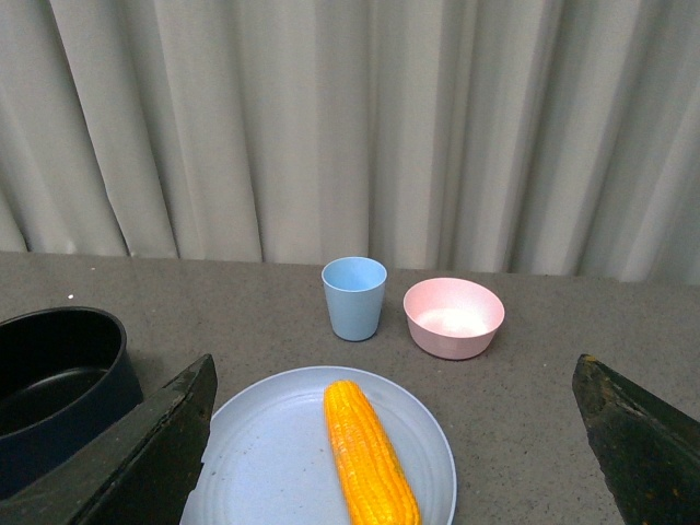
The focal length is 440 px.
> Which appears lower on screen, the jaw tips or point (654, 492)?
point (654, 492)
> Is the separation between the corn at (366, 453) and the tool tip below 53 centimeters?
yes
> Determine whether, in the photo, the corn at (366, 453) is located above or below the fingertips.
below
